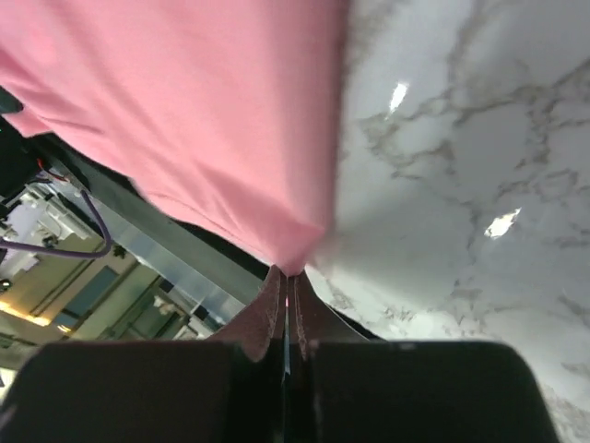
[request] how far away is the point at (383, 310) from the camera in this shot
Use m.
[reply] I'd estimate 0.156 meters.
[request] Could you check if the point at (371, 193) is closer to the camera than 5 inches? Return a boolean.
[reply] True
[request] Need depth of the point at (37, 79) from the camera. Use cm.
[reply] 17.8 centimeters, roughly.
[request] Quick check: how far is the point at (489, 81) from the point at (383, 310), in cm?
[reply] Just about 11.9 centimeters.
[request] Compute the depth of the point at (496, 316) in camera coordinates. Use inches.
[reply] 4.1 inches from the camera.
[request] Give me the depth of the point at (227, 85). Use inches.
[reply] Looks like 3.6 inches.
